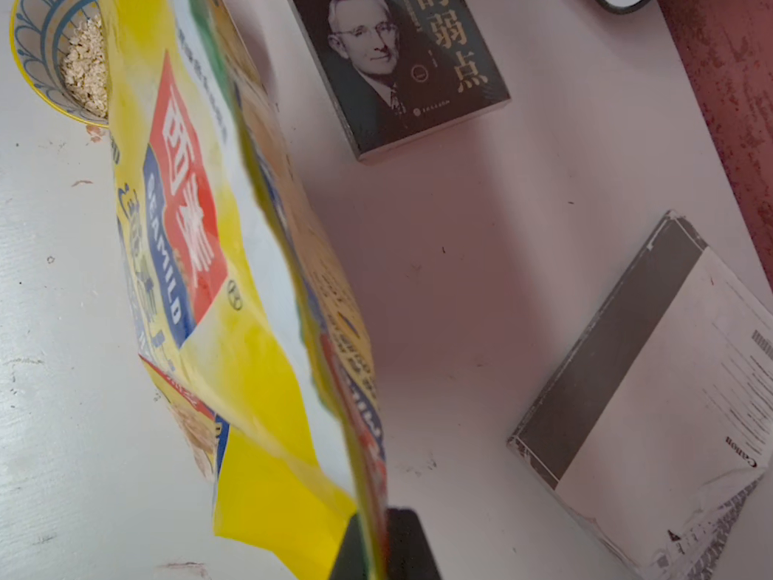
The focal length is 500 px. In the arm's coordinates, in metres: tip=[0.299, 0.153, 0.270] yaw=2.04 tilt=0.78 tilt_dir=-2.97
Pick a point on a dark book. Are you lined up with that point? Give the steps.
Dark book: pixel (408, 67)
Where the gripper would land if lowered vertically: (271, 445)
Error right in the image ≈ 0.090 m
Error up in the image ≈ 0.272 m
Image right, in the arm's axes = (cos(yaw), sin(yaw)) = (cos(2.04), sin(2.04)) = (-0.452, 0.892)
Image up, in the arm's axes = (-sin(yaw), cos(yaw)) = (-0.892, -0.452)
Move = error right × image right + error up × image up = 0.090 × (-0.452, 0.892) + 0.272 × (-0.892, -0.452) = (-0.283, -0.043) m
Goal = tip + move = (0.299, 0.153) + (-0.283, -0.043) = (0.016, 0.110) m
Distance to move = √((-0.283)² + (-0.043)²) = 0.286 m
Lined up (within 0.02 m)? 0.286 ≥ 0.02, so no
